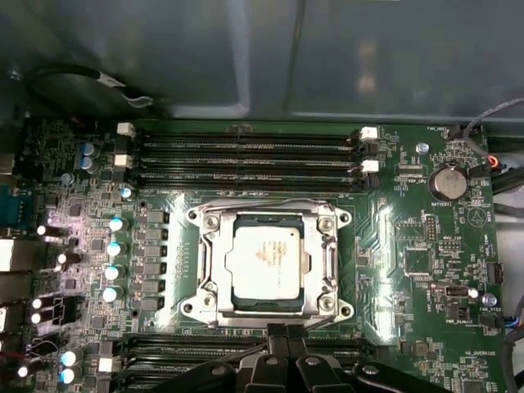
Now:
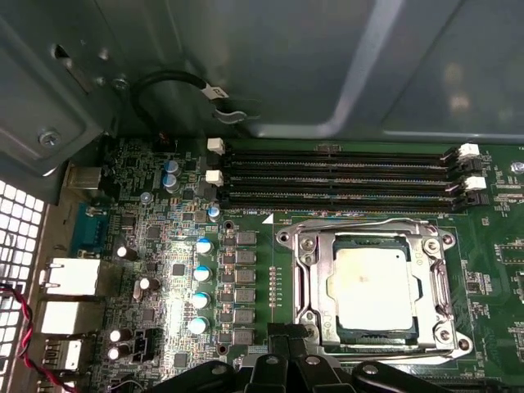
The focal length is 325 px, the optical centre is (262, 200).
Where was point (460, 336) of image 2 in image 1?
[344, 304]
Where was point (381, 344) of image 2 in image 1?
[270, 311]
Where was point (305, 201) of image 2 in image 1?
[214, 182]
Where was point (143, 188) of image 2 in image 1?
[65, 169]
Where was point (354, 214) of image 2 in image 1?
[260, 194]
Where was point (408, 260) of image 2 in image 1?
[302, 238]
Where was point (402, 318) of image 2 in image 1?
[290, 288]
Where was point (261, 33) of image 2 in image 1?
[130, 31]
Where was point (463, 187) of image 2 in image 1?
[359, 170]
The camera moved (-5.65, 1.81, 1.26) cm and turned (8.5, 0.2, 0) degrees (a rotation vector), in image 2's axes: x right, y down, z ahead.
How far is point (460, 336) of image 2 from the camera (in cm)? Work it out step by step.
Same point in image 1: (344, 304)
Lens distortion: small
Corrected for the turn = (344, 304) rotated by (-8.5, -0.2, 0) degrees = (348, 360)
Shift in x = 348 - 460 = -112 px
Pixels from centre = 348 - 262 = 86 px
Depth = (focal length * move right - pixels from centre * move ahead) / shift = (325 * (-5.65) - 86 * 1.26) / (-112) = (-1836.25 - 108.36) / (-112) = -1944.61 / (-112) = 17.4 cm
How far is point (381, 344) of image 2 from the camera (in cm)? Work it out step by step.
Same point in image 1: (270, 311)
Lens distortion: small
Corrected for the turn = (270, 311) rotated by (-8.5, -0.2, 0) degrees = (269, 368)
Shift in x = 269 - 381 = -112 px
Pixels from centre = 269 - 262 = 7 px
Depth = (focal length * move right - pixels from centre * move ahead) / shift = (325 * (-5.65) - 7 * 1.26) / (-112) = (-1836.25 - 8.82) / (-112) = -1845.07 / (-112) = 16.5 cm
